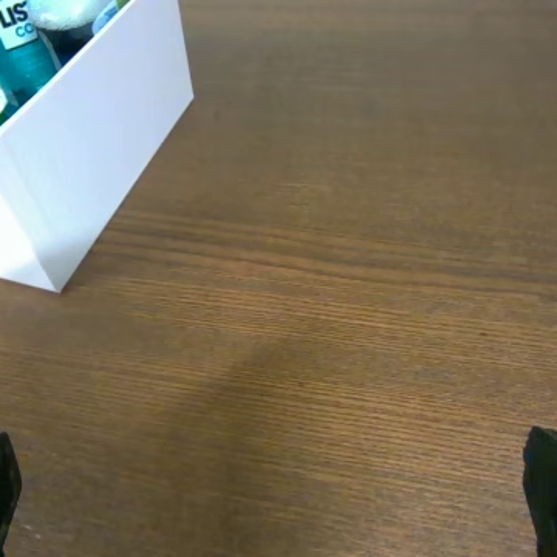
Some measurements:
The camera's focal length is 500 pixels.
What's the distance from my viewpoint to the teal bottle in mm? No need to be exact. Digits only. Answer: 291
For the next grasp on the teal bottle, shift left or shift right? Answer: left
In the camera on the hand, the teal bottle is how much up or down from the gripper center line in mm? No need to be exact. Answer: up 66
